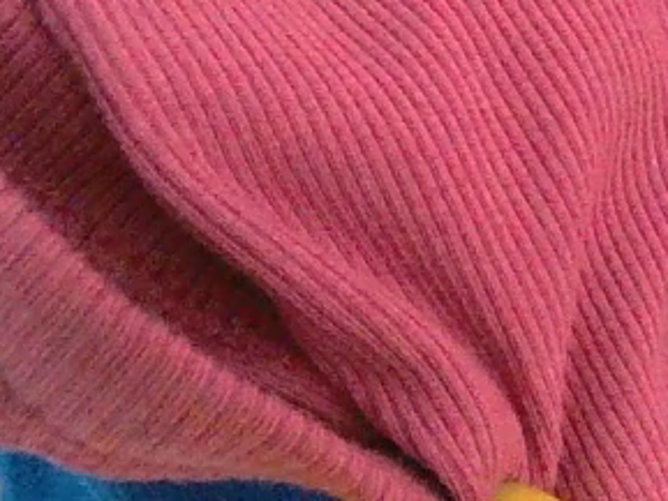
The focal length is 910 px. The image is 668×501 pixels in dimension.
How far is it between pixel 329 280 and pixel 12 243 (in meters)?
0.024

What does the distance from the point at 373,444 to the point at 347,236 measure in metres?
0.018

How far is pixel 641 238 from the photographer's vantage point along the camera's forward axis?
0.302 ft

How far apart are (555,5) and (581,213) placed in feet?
0.067

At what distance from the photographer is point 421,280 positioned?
80 millimetres

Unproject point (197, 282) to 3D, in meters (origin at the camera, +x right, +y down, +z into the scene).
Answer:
(-0.011, 0.003, 0.080)

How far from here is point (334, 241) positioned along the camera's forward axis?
0.079 metres

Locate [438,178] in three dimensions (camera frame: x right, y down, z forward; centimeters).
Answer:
(0.9, -0.6, 7.9)

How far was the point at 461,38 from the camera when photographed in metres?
0.083

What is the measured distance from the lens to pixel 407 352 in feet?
0.253

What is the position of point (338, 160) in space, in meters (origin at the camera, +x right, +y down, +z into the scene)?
(0.001, -0.008, 0.077)

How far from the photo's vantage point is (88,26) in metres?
0.075

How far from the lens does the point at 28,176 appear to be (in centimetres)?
7.8

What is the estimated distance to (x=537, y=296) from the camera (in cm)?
8.3

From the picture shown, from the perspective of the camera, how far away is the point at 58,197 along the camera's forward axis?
0.079 m

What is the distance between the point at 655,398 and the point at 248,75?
55mm

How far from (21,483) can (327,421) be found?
0.118 m

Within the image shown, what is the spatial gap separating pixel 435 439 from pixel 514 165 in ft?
0.085
